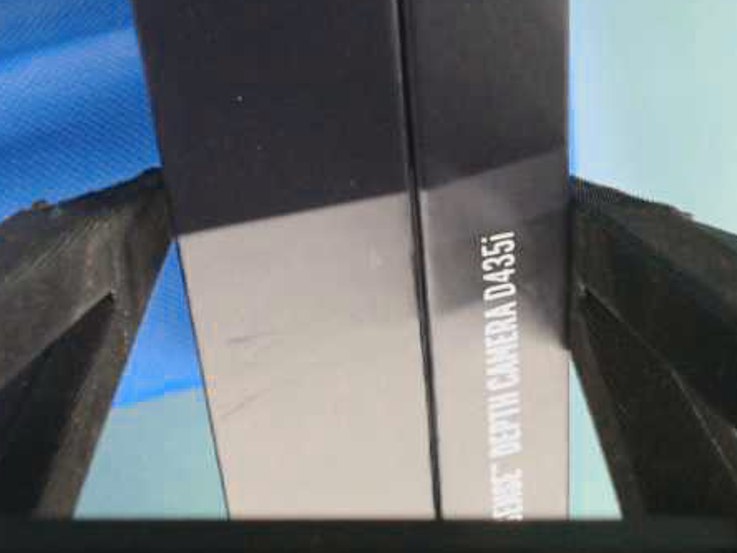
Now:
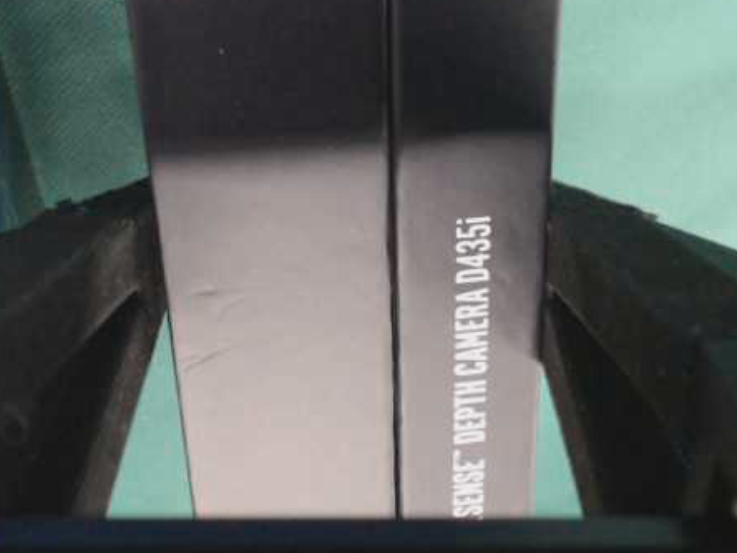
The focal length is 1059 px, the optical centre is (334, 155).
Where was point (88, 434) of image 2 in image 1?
on the gripper
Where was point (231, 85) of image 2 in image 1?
moved
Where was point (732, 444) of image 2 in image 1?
on the gripper
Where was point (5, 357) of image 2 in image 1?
on the gripper
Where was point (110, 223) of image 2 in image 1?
on the gripper
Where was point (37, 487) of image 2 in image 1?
on the gripper
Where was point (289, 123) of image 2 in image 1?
moved
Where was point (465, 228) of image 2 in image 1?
moved
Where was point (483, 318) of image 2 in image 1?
moved
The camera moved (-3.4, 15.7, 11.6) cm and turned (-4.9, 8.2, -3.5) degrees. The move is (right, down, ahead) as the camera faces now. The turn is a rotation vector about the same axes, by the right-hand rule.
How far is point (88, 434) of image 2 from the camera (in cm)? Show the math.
Same point in image 1: it moves with the camera, so can't triangulate
Estimated depth ~ 13.4 cm
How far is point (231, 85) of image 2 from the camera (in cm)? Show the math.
Same point in image 1: it moved, so can't triangulate
Estimated depth ~ 12.8 cm
